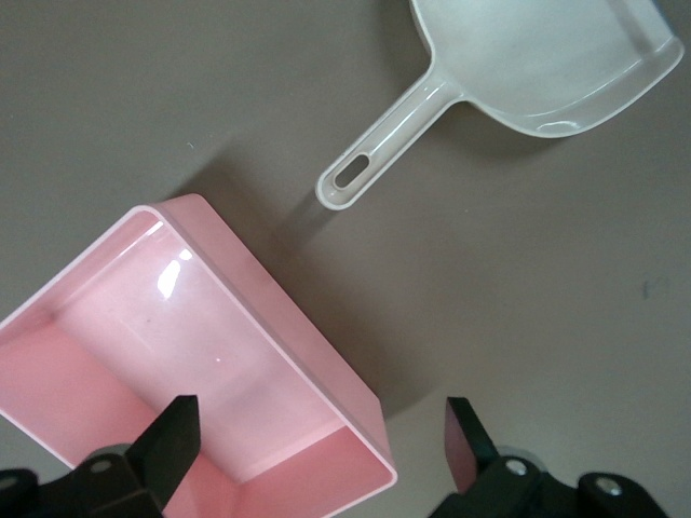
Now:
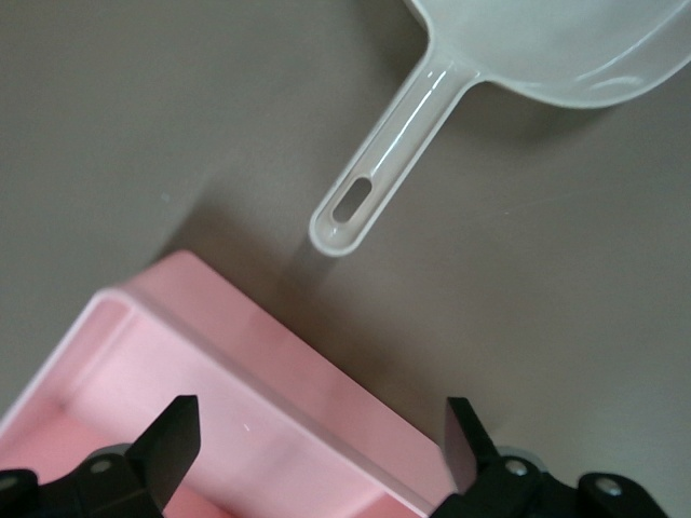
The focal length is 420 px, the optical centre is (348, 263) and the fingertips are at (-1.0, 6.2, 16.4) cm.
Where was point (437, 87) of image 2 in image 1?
[430, 99]
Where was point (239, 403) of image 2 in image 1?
[217, 336]
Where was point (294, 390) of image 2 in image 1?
[275, 320]
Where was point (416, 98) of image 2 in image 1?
[412, 104]
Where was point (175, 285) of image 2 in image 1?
[191, 216]
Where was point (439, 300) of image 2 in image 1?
[401, 272]
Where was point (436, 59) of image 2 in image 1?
[433, 78]
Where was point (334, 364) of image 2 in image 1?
[303, 311]
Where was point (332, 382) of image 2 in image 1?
[302, 325]
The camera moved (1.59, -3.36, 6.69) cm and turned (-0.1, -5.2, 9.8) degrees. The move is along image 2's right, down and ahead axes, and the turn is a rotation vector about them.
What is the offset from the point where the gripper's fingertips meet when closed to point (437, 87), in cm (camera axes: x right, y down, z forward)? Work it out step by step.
Same point in image 1: (430, 99)
Lens distortion: small
Without the rotation = (430, 99) rotated by (0.1, 5.2, -9.8) degrees = (440, 80)
Disparity in y = 80 - 87 = -7 px, too small to triangulate
Depth: about 22.0 cm
Right of the camera = (x - centre x) * depth / focal length = (437 - 348) * 22.0 / 420 = 4.7 cm
Down from the camera = (y - centre y) * depth / focal length = (87 - 263) * 22.0 / 420 = -9.2 cm
Offset = (right, down, depth) - fingertips = (4.7, -9.2, 22.0) - (-1.0, 6.2, 16.4) = (5.7, -15.4, 5.6) cm
Would the fingertips close on that exact spot? no
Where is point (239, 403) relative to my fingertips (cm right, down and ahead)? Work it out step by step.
Same point in image 1: (217, 336)
Lens distortion: small
Without the rotation = (217, 336) rotated by (0.1, 5.2, -9.8) degrees = (271, 351)
Disparity in y = 351 - 403 = -52 px
Pixels from centre = 351 - 263 = 88 px
Depth = (focal length * move down - pixels from centre * move ahead) / disparity = (420 * (-3.36) - 88 * 6.69) / (-52) = (-1411.2 - 588.72) / (-52) = -1999.92 / (-52) = 38.5 cm
Right of the camera = (x - centre x) * depth / focal length = (239 - 348) * 38.5 / 420 = -10.0 cm
Down from the camera = (y - centre y) * depth / focal length = (403 - 263) * 38.5 / 420 = 12.8 cm
Offset = (right, down, depth) - fingertips = (-10.0, 12.8, 38.5) - (-1.0, 6.2, 16.4) = (-9.0, 6.6, 22.1) cm
Would the fingertips close on that exact spot? no
